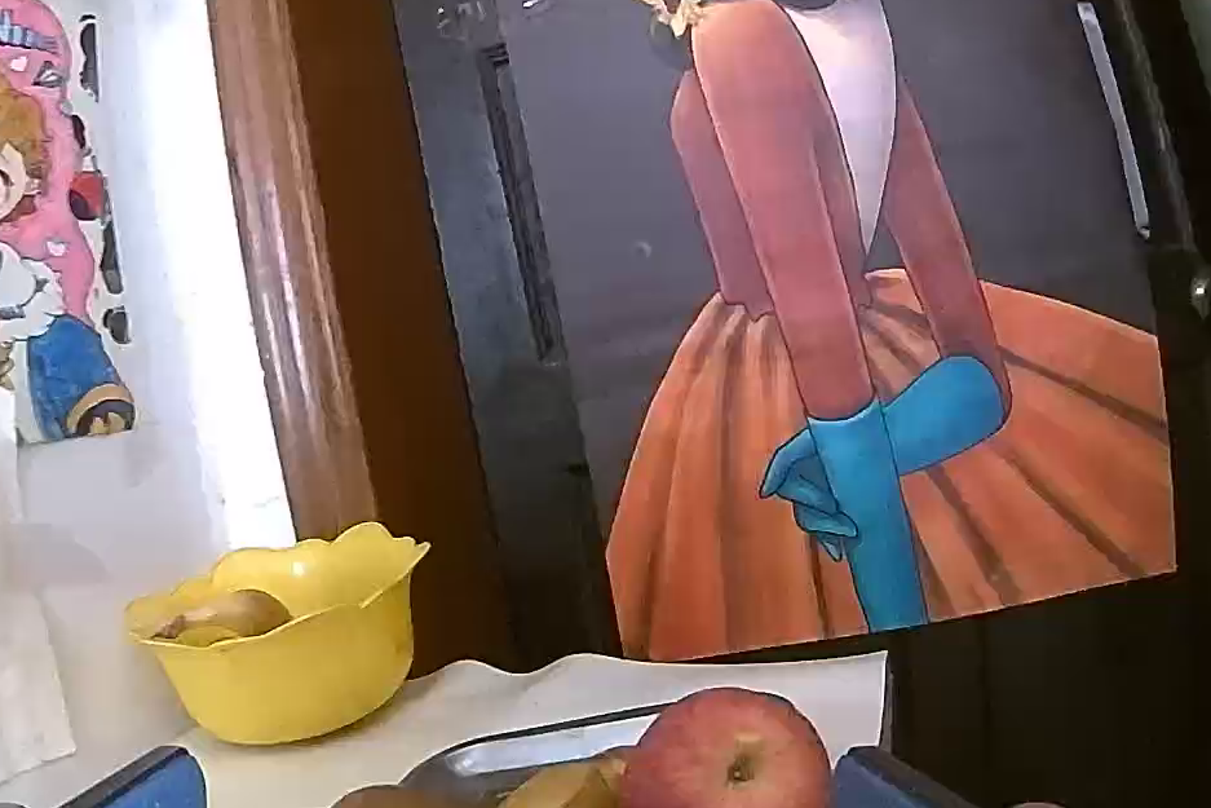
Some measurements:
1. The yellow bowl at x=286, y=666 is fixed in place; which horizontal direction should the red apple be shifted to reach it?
Left.
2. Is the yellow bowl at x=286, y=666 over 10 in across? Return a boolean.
False
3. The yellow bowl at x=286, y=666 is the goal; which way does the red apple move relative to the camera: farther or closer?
Farther.
